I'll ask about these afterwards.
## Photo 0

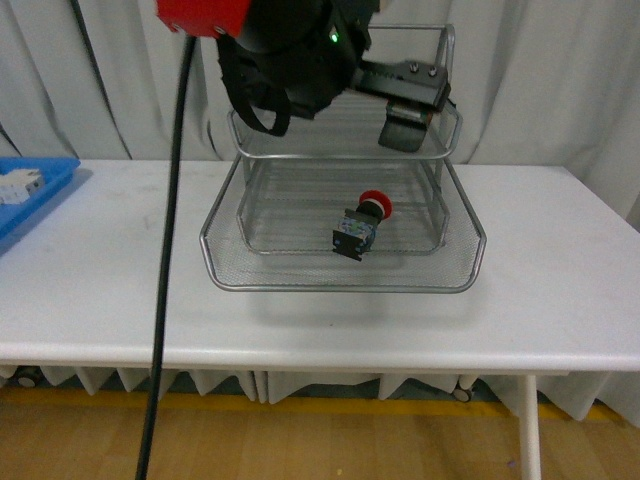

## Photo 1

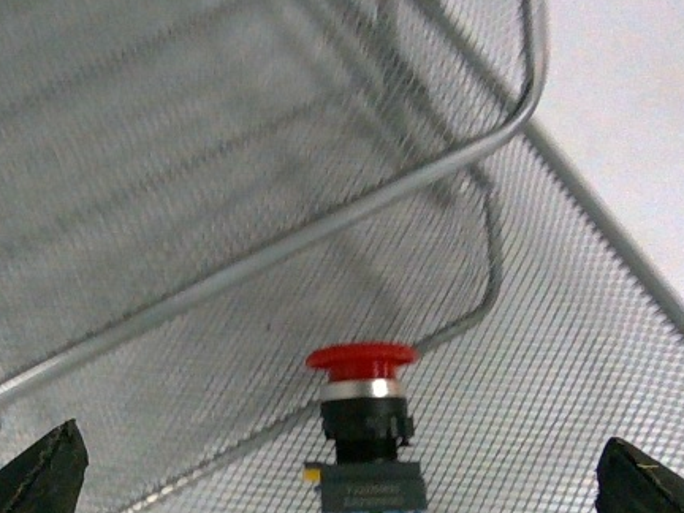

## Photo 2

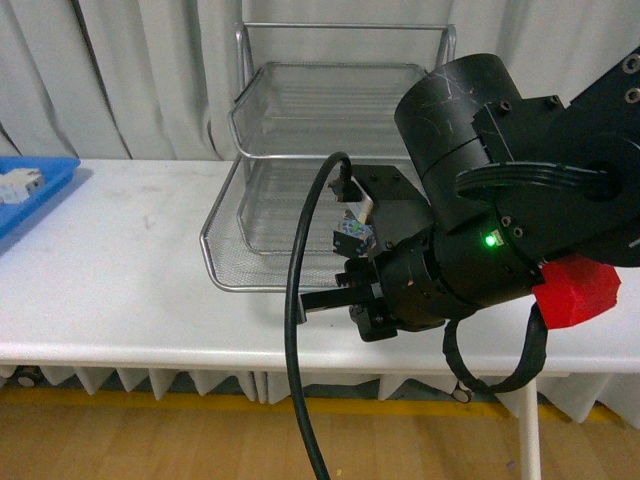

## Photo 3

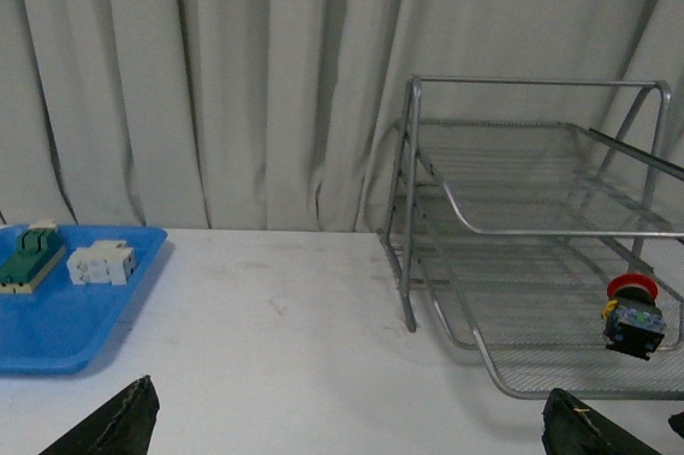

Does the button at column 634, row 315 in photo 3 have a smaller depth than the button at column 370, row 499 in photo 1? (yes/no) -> no
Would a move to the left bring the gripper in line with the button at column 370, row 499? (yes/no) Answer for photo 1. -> no
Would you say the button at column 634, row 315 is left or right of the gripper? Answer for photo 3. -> right
